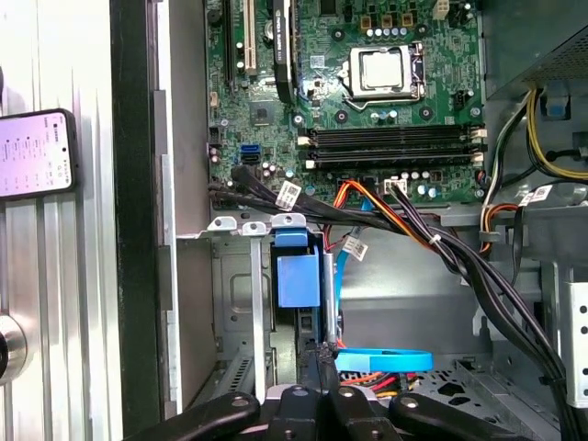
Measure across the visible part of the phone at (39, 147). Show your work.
Physical span ≈ 7.8 cm
Opposite edges: (39, 111), (39, 194)
Span in the image = 194 − 111 = 83 px
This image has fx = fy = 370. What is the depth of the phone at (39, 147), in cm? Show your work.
Distance from the camera = focal length × physical span / span in the image = 370 × 7.8 / 83 = 34.8 cm
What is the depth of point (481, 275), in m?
0.24
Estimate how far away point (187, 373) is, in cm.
24.5
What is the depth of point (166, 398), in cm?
17.5
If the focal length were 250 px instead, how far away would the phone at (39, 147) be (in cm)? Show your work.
Distance from the camera = focal length × physical span / span in the image = 250 × 7.8 / 83 = 23.5 cm
